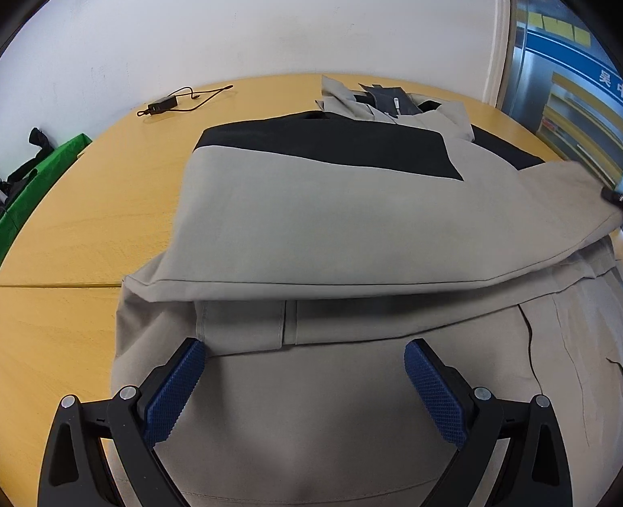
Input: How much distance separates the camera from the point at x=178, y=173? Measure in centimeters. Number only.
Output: 23.4
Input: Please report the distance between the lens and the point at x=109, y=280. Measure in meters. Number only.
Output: 0.143
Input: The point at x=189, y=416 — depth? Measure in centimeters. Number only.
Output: 8.4
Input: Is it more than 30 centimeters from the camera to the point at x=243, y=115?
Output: Yes.
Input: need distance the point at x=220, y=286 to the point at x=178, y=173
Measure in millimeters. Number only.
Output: 207
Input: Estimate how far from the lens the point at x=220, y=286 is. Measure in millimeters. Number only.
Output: 91
